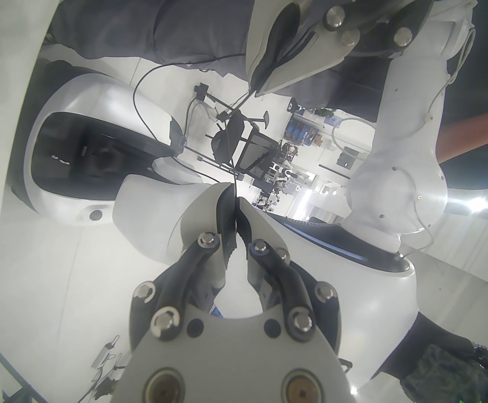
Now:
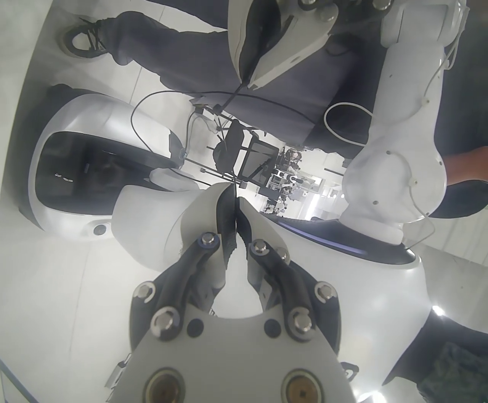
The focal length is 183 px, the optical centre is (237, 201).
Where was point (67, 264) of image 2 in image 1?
[59, 247]
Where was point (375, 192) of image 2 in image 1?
[382, 206]
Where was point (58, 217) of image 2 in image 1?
[53, 200]
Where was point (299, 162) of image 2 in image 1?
[294, 156]
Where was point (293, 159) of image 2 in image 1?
[289, 153]
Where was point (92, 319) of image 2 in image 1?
[82, 301]
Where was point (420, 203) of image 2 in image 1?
[422, 217]
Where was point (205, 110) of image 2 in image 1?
[206, 97]
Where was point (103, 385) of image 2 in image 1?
[89, 366]
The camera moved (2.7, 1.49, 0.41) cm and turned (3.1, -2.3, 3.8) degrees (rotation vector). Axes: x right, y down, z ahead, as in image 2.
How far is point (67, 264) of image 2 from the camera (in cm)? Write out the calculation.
Match in image 1: (59, 247)
Lens distortion: too large to triangulate
Depth by eye ≈ 103.3 cm
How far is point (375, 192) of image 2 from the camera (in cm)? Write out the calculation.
Match in image 1: (382, 206)
Lens distortion: too large to triangulate
Depth by eye ≈ 24.6 cm
